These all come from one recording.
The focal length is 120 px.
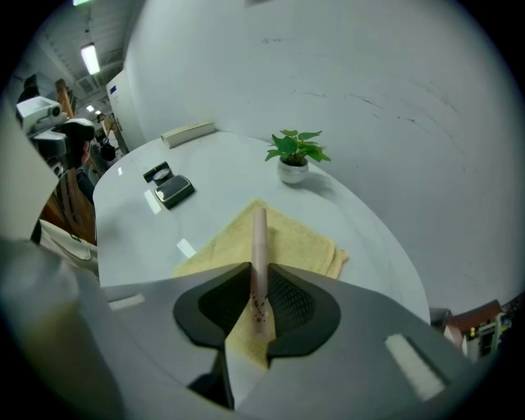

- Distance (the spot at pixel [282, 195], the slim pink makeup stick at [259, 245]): 12 cm
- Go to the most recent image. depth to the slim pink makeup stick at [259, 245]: 12 cm
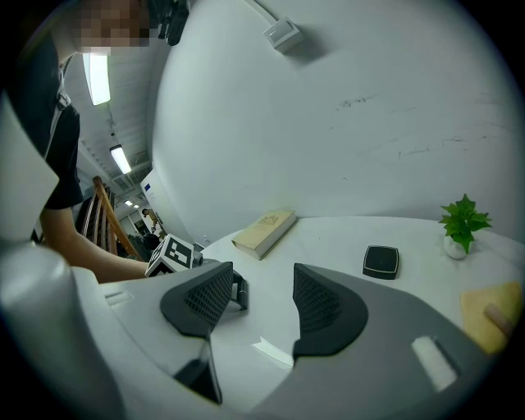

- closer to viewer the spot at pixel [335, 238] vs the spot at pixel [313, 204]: The spot at pixel [335, 238]
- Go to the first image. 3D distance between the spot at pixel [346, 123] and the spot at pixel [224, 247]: 37 cm
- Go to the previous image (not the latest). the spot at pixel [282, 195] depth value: 22 cm
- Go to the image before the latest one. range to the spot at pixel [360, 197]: 32 cm
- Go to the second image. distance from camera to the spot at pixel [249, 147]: 47 cm
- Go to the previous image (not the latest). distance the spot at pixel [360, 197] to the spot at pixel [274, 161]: 28 cm
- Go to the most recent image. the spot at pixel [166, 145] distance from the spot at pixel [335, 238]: 167 cm
